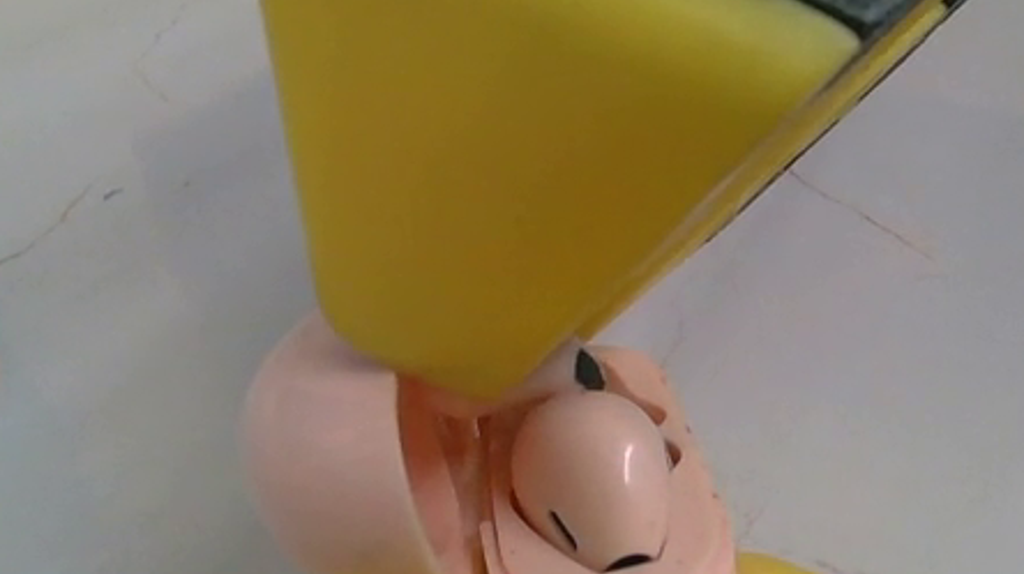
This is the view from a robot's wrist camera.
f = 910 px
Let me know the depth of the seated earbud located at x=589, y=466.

Approximately 6.9 cm.

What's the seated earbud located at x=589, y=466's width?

Around 1.3 cm across.

